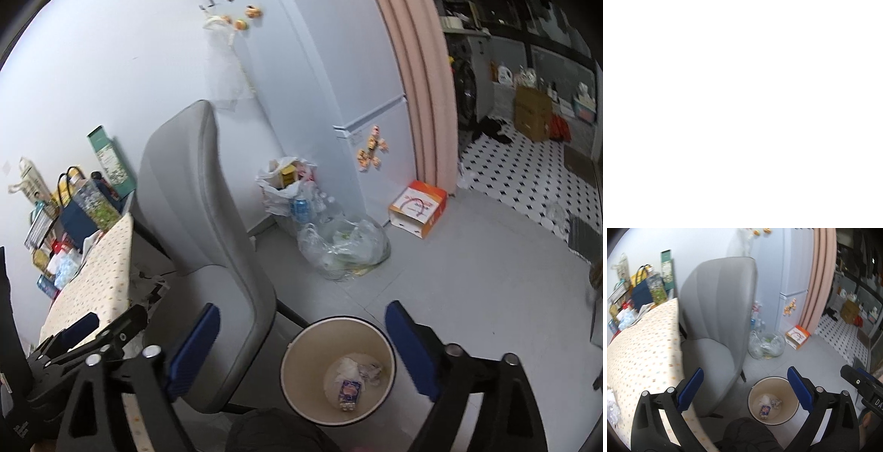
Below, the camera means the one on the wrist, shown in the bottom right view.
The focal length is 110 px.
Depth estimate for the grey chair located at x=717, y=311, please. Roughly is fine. 20 in
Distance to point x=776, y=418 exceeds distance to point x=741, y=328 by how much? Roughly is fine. 3 in
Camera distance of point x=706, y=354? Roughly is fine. 22 in
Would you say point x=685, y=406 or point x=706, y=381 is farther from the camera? point x=706, y=381
